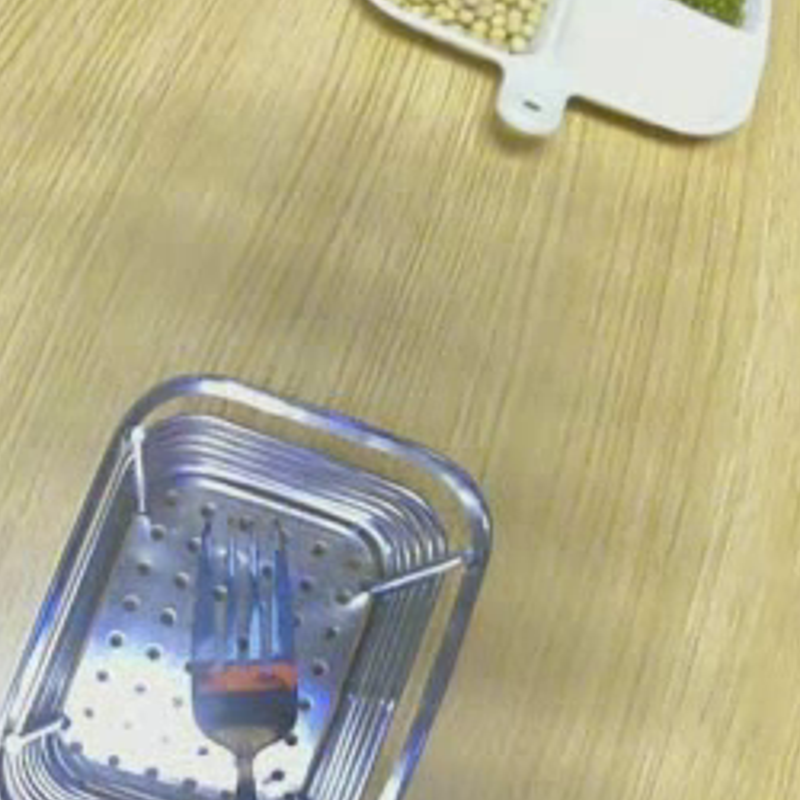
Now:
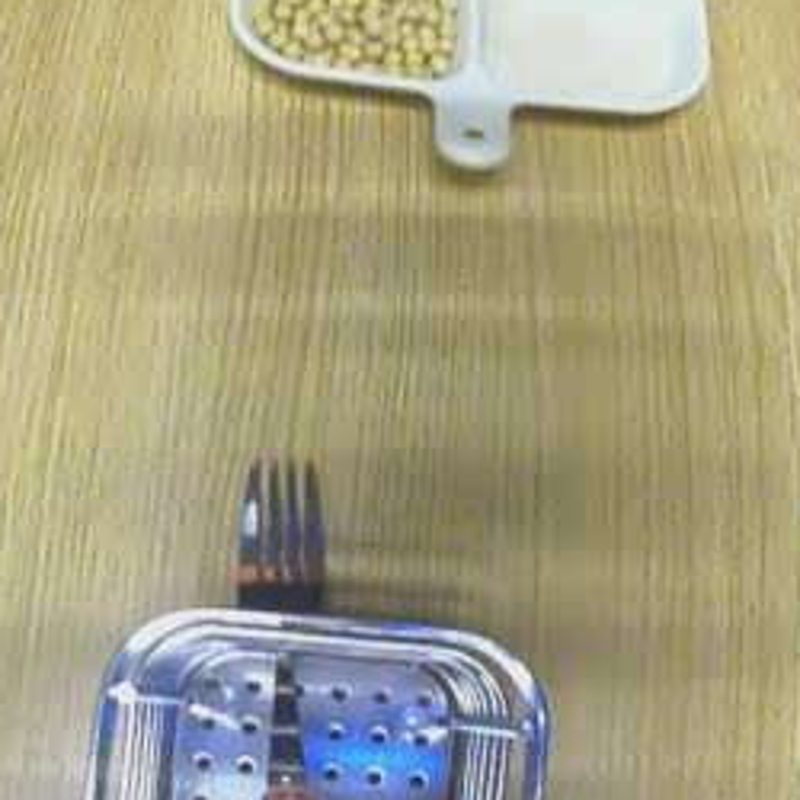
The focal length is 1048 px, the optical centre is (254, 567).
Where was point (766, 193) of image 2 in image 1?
[765, 230]
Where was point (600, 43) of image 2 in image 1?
[663, 65]
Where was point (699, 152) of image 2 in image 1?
[718, 179]
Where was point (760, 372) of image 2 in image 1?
[713, 367]
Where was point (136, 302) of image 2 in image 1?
[194, 167]
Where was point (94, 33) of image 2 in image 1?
out of view
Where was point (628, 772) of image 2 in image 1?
[504, 673]
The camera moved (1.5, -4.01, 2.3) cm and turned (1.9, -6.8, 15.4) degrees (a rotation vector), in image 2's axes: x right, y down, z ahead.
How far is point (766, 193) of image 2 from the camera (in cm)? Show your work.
Match in image 1: (765, 230)
Lens distortion: too large to triangulate
Depth by eye: about 27.2 cm
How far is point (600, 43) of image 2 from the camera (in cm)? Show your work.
Match in image 1: (663, 65)
Lens distortion: too large to triangulate
Depth by eye: about 27.5 cm
